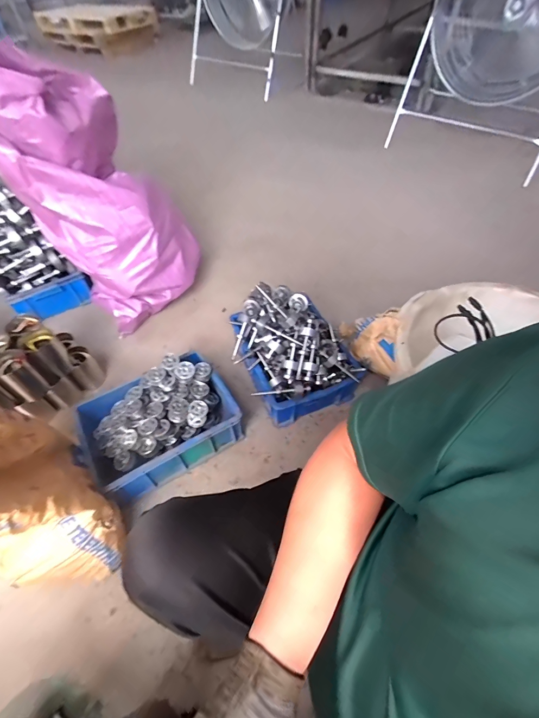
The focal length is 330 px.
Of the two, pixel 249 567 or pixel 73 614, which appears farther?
pixel 73 614

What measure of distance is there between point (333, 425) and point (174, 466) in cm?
48.2

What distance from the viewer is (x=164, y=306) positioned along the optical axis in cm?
130.6

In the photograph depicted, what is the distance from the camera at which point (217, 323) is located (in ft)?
4.30

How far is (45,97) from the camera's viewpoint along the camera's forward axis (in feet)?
2.86

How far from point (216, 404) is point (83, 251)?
66.2cm

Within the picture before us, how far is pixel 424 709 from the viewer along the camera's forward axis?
22.4 centimetres

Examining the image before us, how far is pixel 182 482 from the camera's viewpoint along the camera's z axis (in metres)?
0.92

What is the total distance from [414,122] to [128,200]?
82.82 inches

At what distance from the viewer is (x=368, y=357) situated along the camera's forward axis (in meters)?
1.06

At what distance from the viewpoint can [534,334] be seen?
21.2cm

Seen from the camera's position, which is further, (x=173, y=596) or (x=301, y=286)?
(x=301, y=286)

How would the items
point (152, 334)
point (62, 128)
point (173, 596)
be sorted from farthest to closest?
point (152, 334), point (62, 128), point (173, 596)

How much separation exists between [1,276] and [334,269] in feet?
5.31

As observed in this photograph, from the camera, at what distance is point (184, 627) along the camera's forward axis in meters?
0.38

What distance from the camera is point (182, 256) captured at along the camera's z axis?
129.1 centimetres

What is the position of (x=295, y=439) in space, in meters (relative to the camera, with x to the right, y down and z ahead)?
(0.077, 0.245, 0.983)

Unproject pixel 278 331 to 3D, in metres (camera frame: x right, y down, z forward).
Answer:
(0.025, -0.073, 0.885)

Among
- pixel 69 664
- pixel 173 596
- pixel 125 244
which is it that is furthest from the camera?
pixel 125 244

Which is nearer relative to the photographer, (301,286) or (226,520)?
(226,520)

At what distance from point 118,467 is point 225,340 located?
23.74 inches

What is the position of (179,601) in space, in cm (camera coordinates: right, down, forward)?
(-10.3, 27.8, 36.5)

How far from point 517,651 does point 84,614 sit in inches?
35.48
